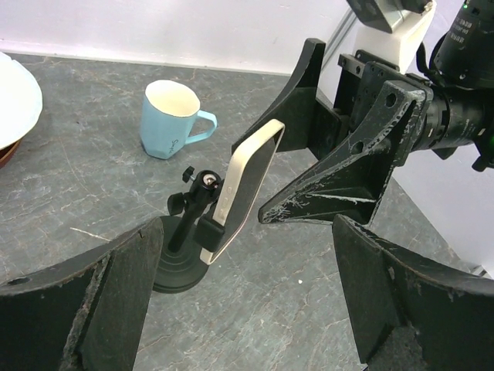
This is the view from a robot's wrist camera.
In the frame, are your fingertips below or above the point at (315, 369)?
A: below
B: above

B

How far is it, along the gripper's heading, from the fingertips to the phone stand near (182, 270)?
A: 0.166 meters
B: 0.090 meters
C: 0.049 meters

B

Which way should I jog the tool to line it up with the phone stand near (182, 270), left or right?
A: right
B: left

B

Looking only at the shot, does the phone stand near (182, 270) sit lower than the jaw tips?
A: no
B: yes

B

